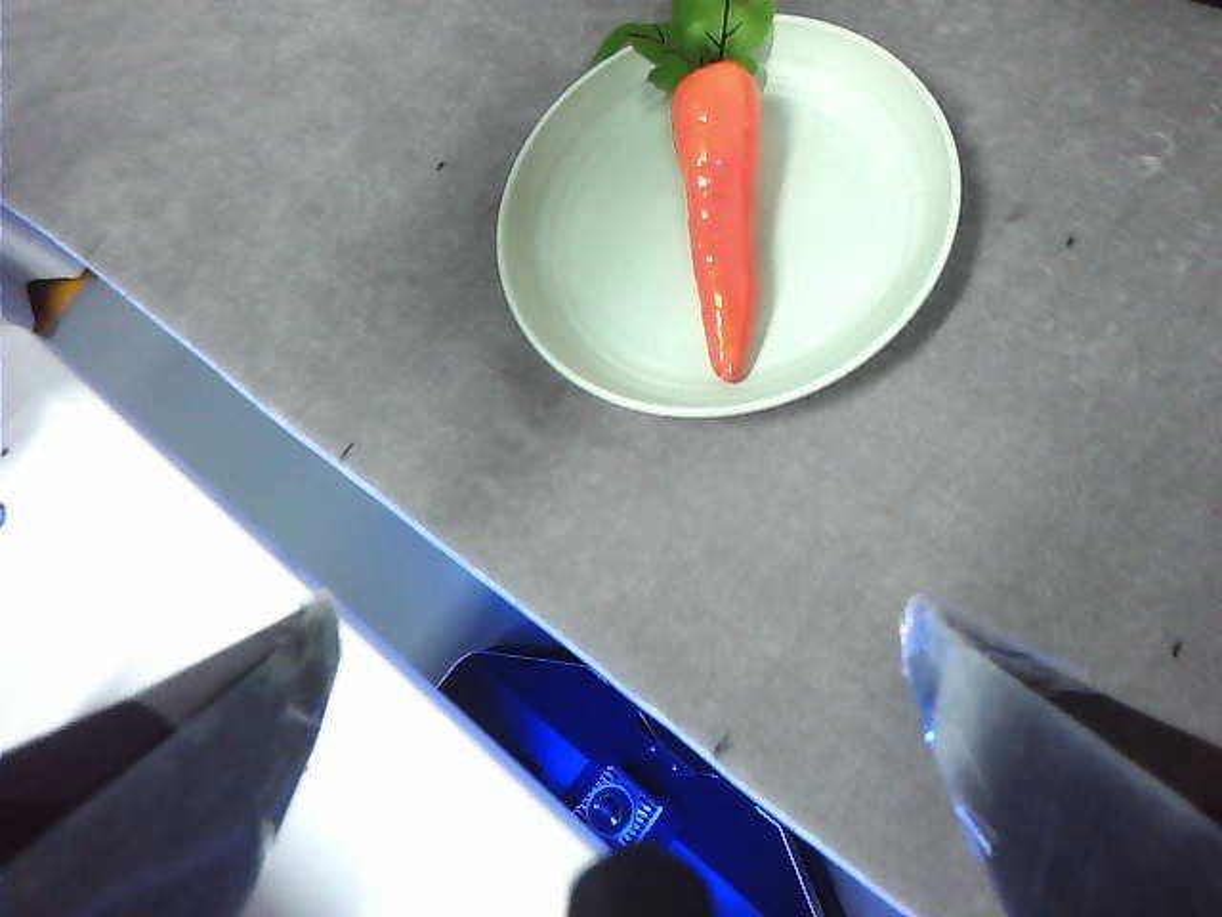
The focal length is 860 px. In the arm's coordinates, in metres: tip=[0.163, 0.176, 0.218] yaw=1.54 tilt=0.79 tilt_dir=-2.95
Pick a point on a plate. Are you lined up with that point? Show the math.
Plate: pixel (860, 213)
Where the gripper would land if lowered vertically: (740, 734)
Error right in the picture ≈ 0.062 m
Error up in the picture ≈ 0.217 m
Picture right, in the arm's axes = (cos(yaw), sin(yaw)) = (cos(1.54), sin(1.54)) = (0.031, 1.000)
Picture up, in the arm's axes = (-sin(yaw), cos(yaw)) = (-1.000, 0.031)
Move = error right * picture right + error up * picture up = 0.062 * (0.031, 1.000) + 0.217 * (-1.000, 0.031) = (-0.215, 0.069) m
New position = tip + move = (0.163, 0.176) + (-0.215, 0.069) = (-0.052, 0.245) m
Length of the move = sqrt((-0.215)^2 + 0.069^2) = 0.226 m
Lined up (within 0.02 m)? 0.226 >= 0.02, so no
